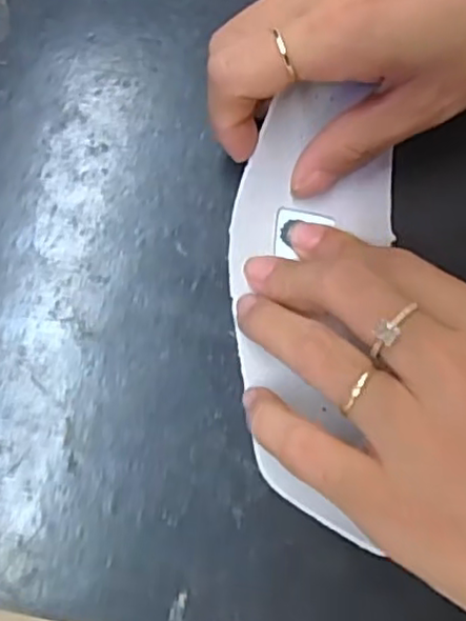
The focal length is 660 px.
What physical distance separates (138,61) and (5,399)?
142mm

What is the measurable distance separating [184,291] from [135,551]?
0.289 feet

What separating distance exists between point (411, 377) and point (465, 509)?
3.3 cm

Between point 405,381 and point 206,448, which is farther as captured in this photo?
point 206,448

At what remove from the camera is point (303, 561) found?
24.9cm

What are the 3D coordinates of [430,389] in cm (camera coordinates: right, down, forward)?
(5.2, 1.9, 19.6)

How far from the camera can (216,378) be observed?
250 millimetres

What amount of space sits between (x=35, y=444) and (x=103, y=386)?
31mm

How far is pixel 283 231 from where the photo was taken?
0.254 meters

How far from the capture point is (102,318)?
249mm

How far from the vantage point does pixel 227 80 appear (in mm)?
202

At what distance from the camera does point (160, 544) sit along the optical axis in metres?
0.243

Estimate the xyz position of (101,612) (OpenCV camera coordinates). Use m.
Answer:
(-0.045, 0.096, 0.240)

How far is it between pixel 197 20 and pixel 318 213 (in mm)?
96

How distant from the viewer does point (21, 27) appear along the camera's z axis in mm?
255

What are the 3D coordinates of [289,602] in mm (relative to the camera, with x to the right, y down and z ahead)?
(16, 91, 246)

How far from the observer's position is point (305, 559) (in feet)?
0.816

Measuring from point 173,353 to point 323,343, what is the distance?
6.5 centimetres

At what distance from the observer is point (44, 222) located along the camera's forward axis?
0.820 feet
